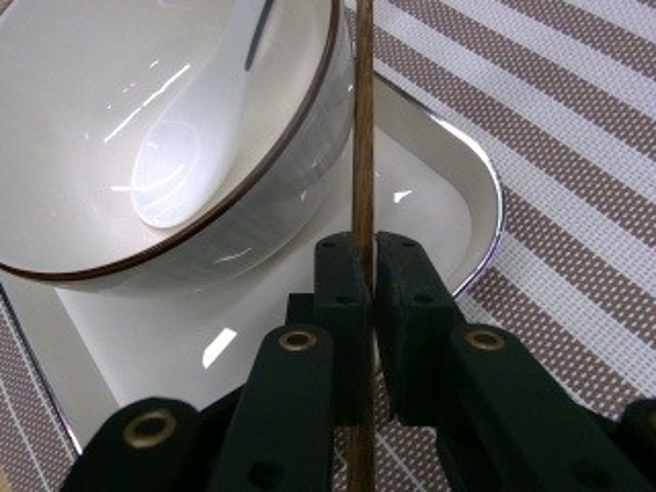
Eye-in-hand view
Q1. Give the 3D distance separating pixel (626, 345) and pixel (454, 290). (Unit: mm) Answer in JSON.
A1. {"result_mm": 49}

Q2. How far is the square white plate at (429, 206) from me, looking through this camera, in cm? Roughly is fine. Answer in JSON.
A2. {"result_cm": 15}

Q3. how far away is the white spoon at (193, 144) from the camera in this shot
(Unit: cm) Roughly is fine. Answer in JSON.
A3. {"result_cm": 15}

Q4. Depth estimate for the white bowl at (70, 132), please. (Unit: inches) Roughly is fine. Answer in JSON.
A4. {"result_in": 6}

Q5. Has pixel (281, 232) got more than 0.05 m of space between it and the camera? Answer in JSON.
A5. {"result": true}

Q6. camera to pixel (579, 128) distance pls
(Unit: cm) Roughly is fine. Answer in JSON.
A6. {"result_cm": 14}

